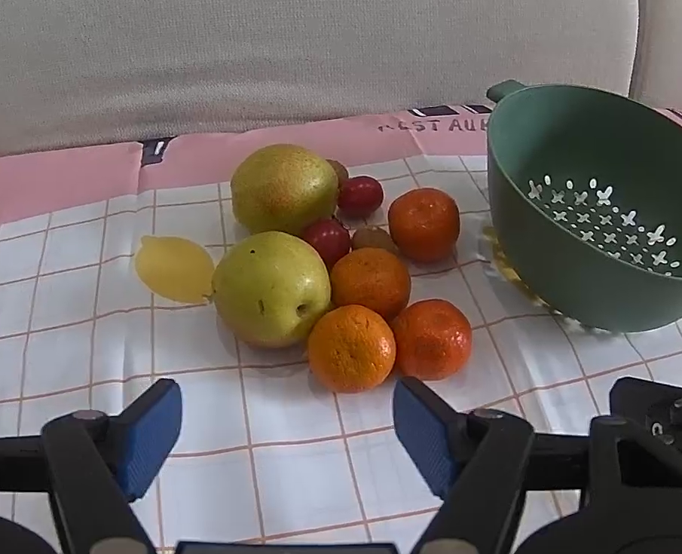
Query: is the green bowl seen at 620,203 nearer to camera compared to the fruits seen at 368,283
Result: no
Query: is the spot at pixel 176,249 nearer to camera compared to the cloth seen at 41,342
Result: no
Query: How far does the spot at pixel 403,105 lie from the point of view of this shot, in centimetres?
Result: 52.7 cm
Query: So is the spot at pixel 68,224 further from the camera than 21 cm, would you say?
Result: yes
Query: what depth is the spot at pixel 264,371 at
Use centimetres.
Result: 29.9 cm
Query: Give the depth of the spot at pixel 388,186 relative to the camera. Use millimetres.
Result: 411 mm
